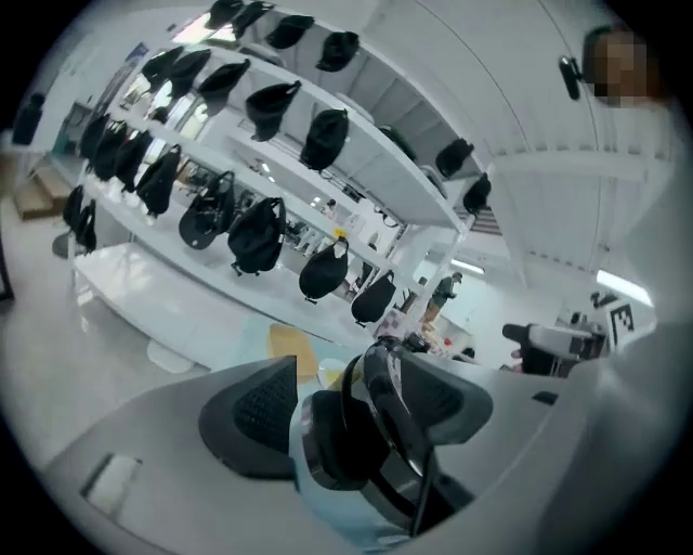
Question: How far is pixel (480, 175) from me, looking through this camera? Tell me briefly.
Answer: 75.2 centimetres from the camera.

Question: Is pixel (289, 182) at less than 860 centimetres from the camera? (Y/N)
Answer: Y

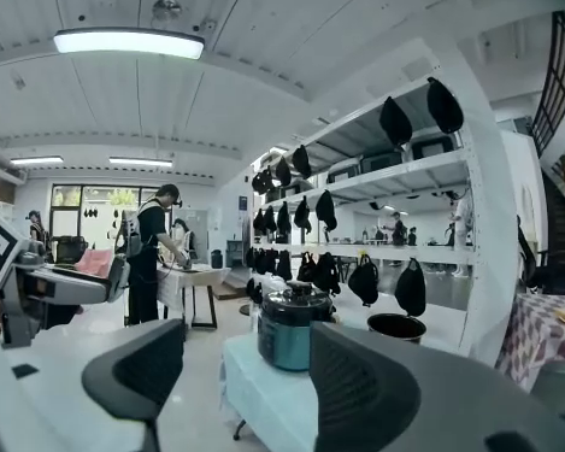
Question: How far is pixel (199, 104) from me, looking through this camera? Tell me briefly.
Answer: 203.2 centimetres from the camera.

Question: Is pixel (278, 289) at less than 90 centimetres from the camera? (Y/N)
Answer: N

